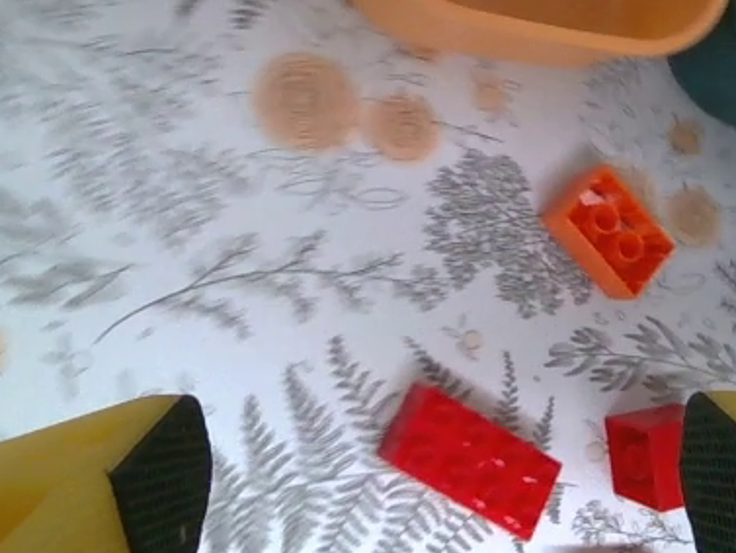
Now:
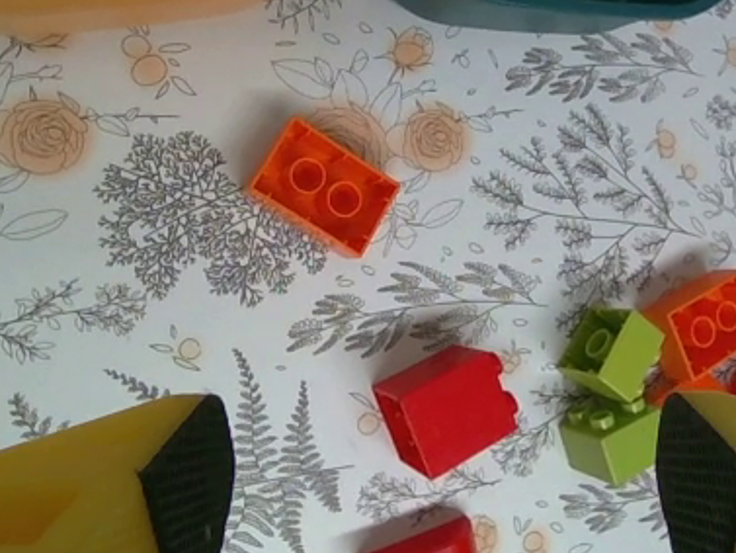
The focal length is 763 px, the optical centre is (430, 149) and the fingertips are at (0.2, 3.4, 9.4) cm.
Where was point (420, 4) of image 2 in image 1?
[706, 98]
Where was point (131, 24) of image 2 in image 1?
[484, 56]
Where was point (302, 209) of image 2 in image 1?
[598, 244]
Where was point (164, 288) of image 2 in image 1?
[464, 281]
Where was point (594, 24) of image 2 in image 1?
out of view
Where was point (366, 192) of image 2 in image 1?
[644, 246]
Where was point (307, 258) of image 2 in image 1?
[575, 290]
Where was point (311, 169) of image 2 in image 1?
[609, 213]
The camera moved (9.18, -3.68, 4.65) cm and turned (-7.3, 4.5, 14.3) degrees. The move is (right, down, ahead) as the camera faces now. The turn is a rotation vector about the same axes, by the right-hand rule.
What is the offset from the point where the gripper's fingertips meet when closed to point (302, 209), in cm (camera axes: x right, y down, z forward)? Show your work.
Match in image 1: (598, 244)
Lens distortion: small
Corrected for the turn = (598, 244) rotated by (7.3, -4.5, -14.3) degrees = (542, 110)
Shift in x = 542 − 302 = 240 px
Pixels from centre = 542 − 430 = 112 px
Depth = (focal length × move right − pixels from centre × move ahead) / shift = (763 × 9.18 − 112 × 4.65) / 240 = (7004.34 − 520.8) / 240 = 6483.54 / 240 = 27.0 cm
Right of the camera = (x − centre x) × depth / focal length = (302 − 430) × 27.0 / 763 = -4.5 cm
Down from the camera = (y − centre y) × depth / focal length = (209 − 149) × 27.0 / 763 = 2.1 cm
Offset = (right, down, depth) − fingertips = (-4.5, 2.1, 27.0) − (0.2, 3.4, 9.4) = (-4.7, -1.3, 17.6) cm
Would closing now pinch that exact spot? no
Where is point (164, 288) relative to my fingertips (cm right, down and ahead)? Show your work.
Match in image 1: (464, 281)
Lens distortion: small
Corrected for the turn = (464, 281) rotated by (7.3, -4.5, -14.3) degrees = (424, 178)
Shift in x = 424 − 164 = 260 px
Pixels from centre = 424 − 430 = -6 px
Depth = (focal length × move right − pixels from centre × move ahead) / shift = (763 × 9.18 − (-6) × 4.65) / 260 = (7004.34 − (-27.9)) / 260 = 7032.24 / 260 = 27.0 cm
Right of the camera = (x − centre x) × depth / focal length = (164 − 430) × 27.0 / 763 = -9.4 cm
Down from the camera = (y − centre y) × depth / focal length = (288 − 149) × 27.0 / 763 = 4.9 cm
Offset = (right, down, depth) − fingertips = (-9.4, 4.9, 27.0) − (0.2, 3.4, 9.4) = (-9.6, 1.5, 17.6) cm
Would closing now pinch that exact spot? no
